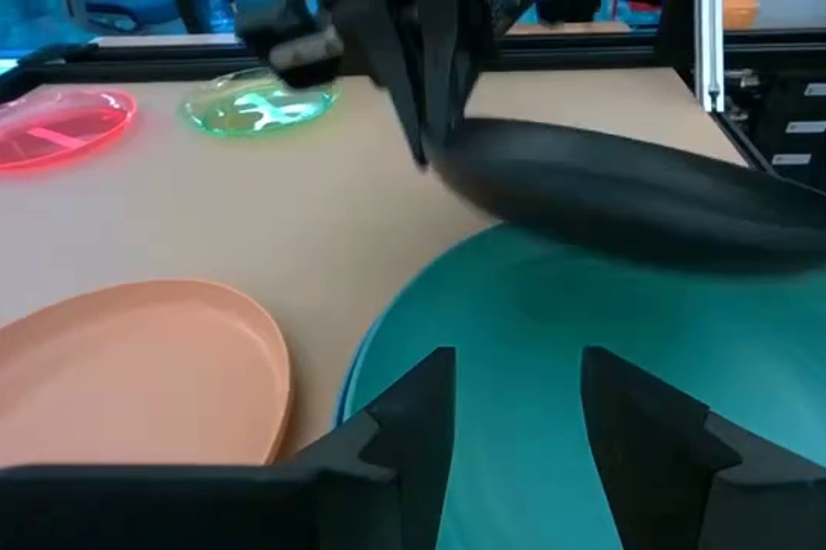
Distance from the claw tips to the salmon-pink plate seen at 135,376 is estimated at 24.0 cm.
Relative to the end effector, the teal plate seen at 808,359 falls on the right.
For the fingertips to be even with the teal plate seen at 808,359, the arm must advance 11.0 cm.
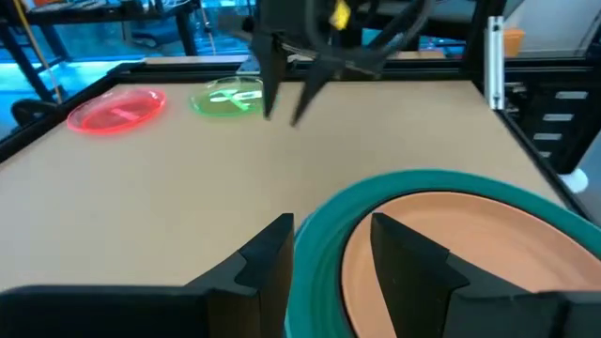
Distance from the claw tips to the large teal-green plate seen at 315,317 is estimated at 13.1 cm.
